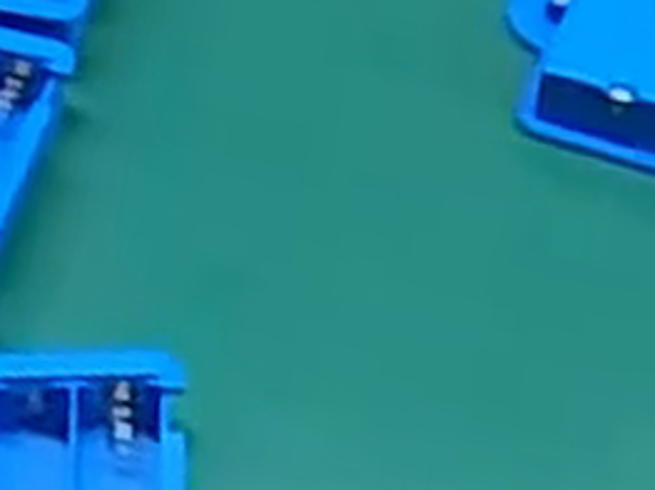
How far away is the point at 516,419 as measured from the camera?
1.176 ft

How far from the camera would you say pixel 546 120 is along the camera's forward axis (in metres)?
0.390

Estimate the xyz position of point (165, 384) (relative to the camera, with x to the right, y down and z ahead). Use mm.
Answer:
(-28, 24, 340)

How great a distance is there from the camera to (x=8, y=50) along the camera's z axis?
1.271ft

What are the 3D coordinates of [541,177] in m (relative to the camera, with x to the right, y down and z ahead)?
(0.042, -0.013, 0.386)

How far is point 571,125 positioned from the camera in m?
0.389

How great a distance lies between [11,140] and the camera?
1.239 ft

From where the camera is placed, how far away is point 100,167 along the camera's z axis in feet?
1.277

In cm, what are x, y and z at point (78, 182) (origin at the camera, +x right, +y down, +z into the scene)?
(-5.0, -1.2, 38.8)

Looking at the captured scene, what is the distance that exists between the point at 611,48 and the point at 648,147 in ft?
0.070

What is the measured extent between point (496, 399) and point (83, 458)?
7.7 centimetres

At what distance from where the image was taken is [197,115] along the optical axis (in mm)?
395

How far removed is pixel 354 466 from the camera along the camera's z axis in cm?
35.4

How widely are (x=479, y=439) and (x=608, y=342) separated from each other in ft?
0.105

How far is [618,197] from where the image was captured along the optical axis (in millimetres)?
385

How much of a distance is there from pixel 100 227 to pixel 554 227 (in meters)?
0.088
